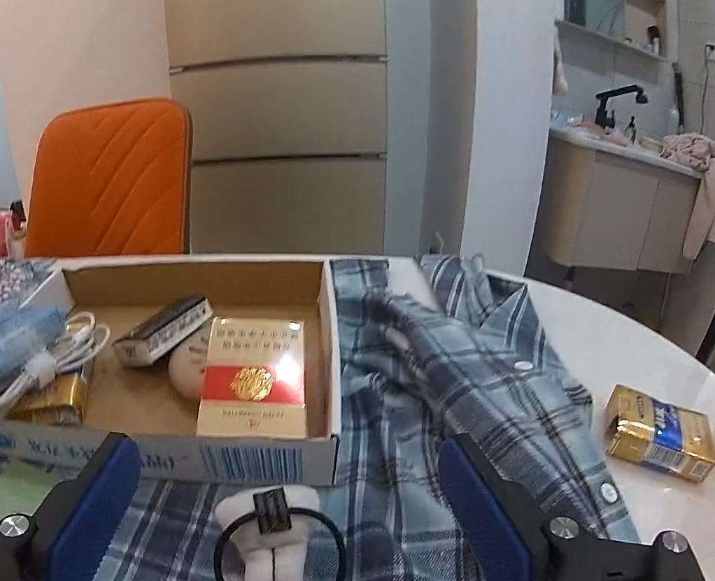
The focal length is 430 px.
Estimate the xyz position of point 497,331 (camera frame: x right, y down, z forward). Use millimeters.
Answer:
(109, 30, 322)

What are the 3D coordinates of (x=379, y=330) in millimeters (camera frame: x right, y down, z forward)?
(16, 29, 312)

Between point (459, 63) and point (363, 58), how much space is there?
1.231 ft

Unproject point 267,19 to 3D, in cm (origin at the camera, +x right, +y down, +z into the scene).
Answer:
(-18.0, -63.1, 83.8)

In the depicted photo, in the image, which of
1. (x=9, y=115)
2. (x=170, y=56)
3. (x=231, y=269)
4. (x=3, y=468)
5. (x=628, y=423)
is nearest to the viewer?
(x=3, y=468)

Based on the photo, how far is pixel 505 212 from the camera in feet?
3.94

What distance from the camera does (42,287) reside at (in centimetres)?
28.5

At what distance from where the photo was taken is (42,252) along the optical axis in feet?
1.82

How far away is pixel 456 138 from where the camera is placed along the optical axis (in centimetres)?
122.5

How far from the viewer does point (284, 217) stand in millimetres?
1078

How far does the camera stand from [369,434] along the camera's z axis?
0.784 ft

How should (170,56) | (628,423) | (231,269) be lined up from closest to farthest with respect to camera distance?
(628,423)
(231,269)
(170,56)

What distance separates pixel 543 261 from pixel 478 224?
0.63 metres

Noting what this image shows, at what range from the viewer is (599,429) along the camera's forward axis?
0.818 ft

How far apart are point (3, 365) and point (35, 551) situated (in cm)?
20.0

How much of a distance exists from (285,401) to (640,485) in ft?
0.75

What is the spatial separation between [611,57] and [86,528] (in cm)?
200.6

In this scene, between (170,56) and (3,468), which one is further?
(170,56)

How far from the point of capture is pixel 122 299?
335 millimetres

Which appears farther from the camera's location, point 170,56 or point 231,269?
point 170,56

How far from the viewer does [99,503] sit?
72 mm

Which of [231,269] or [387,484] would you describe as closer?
[387,484]

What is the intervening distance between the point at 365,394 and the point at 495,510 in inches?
7.25
